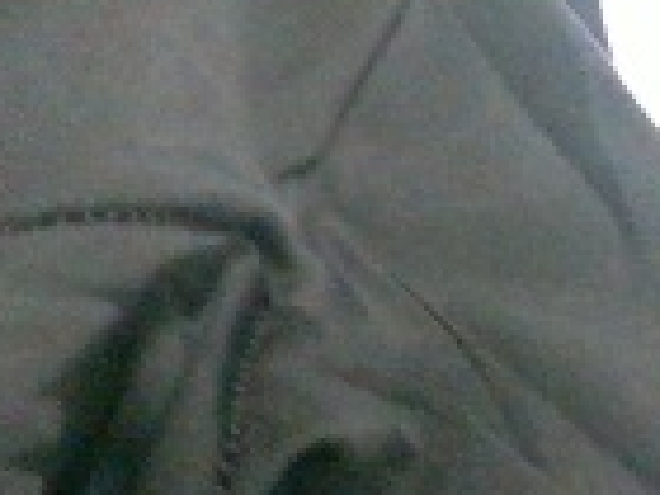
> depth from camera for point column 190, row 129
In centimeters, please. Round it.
about 8 centimeters
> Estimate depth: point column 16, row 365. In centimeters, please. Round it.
about 7 centimeters
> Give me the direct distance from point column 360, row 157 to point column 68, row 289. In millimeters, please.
about 64 millimeters
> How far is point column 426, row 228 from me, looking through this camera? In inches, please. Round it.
about 5 inches
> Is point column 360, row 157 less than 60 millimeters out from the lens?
no
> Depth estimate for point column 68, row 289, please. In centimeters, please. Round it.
about 7 centimeters
